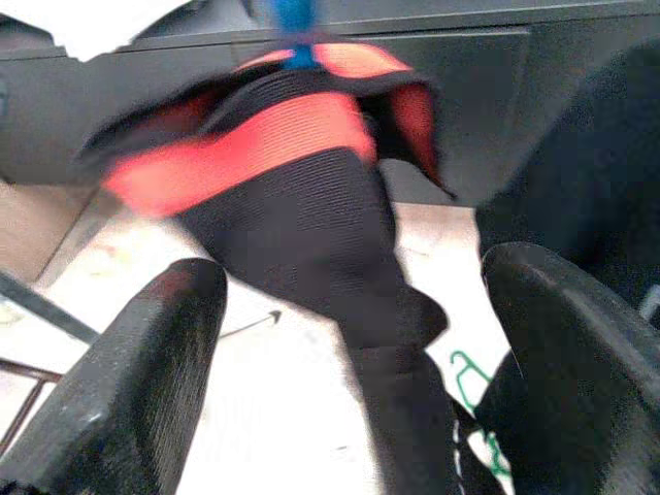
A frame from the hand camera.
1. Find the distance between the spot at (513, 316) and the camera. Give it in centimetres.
9.0 cm.
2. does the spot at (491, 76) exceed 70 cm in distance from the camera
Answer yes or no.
No.
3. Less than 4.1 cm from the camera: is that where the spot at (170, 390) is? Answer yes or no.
No.
